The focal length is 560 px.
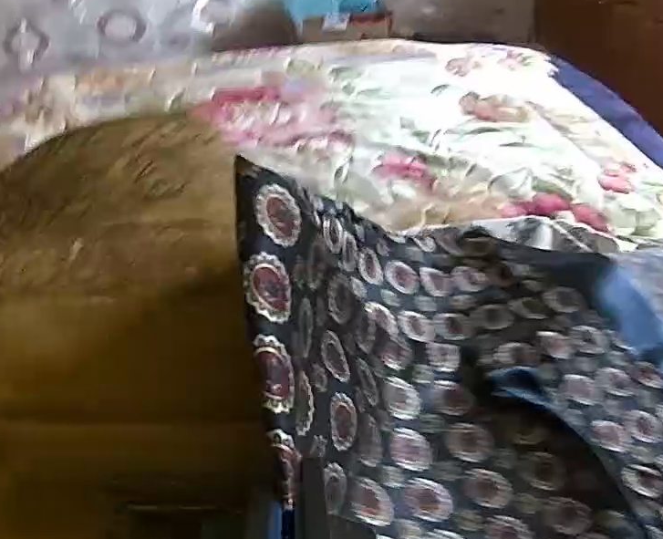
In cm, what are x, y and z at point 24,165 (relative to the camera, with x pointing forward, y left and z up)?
(22.2, 13.5, 5.0)

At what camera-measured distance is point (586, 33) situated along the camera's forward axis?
5.843ft

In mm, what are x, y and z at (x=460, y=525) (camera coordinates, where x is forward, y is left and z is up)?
(159, -42, -78)

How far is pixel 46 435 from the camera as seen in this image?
0.130 meters

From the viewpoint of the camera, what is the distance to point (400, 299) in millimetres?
230

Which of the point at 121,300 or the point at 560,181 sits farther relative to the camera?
the point at 560,181

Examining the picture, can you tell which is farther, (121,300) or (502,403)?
(502,403)

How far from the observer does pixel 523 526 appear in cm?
16.2

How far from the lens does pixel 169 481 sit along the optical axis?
126 mm

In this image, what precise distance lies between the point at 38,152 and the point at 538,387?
23.4 cm

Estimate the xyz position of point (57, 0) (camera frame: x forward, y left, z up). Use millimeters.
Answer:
(1523, 851, 902)

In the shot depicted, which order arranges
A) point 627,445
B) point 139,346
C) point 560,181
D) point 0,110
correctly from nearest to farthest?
1. point 139,346
2. point 627,445
3. point 560,181
4. point 0,110

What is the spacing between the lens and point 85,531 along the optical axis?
113 mm

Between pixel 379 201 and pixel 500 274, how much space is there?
21.02 inches

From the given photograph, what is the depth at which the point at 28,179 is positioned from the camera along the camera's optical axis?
0.216 meters

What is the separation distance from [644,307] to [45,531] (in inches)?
10.32

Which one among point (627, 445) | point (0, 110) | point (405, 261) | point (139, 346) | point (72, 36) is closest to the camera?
point (139, 346)

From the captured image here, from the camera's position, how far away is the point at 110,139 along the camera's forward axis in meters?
0.228

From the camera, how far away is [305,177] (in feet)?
2.717

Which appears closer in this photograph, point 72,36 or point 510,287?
point 510,287

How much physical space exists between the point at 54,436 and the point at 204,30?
6.145 feet

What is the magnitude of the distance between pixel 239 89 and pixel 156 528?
3.502 feet

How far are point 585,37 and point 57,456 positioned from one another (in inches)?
84.38
